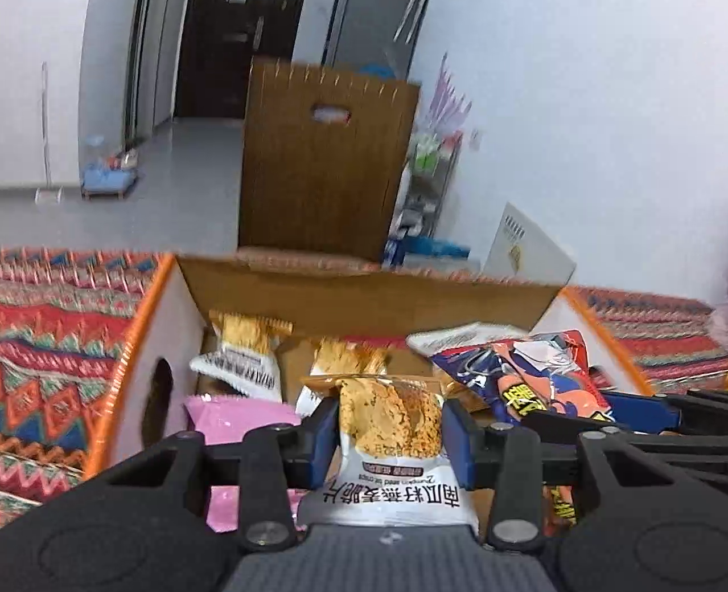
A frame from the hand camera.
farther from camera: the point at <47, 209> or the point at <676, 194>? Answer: the point at <47, 209>
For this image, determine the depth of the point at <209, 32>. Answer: Roughly 346.2cm.
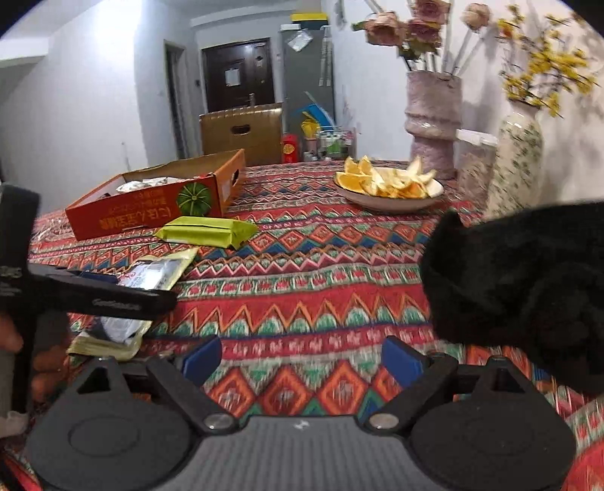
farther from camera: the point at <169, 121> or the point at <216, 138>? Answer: the point at <169, 121>
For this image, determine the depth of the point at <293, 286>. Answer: Roughly 26.1cm.
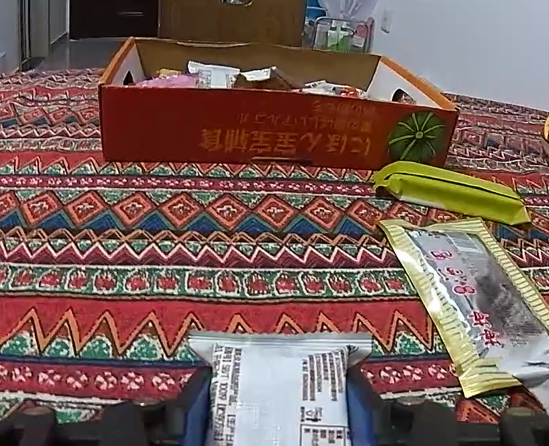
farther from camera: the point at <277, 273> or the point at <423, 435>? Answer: the point at <277, 273>
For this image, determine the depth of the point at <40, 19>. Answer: Roughly 355.3cm.
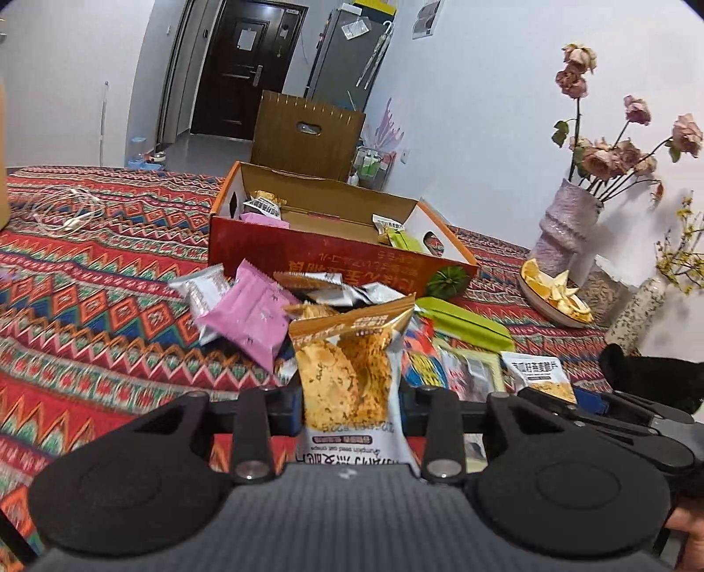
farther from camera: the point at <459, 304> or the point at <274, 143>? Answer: the point at <274, 143>
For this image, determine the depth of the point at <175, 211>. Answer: Roughly 42.9cm.
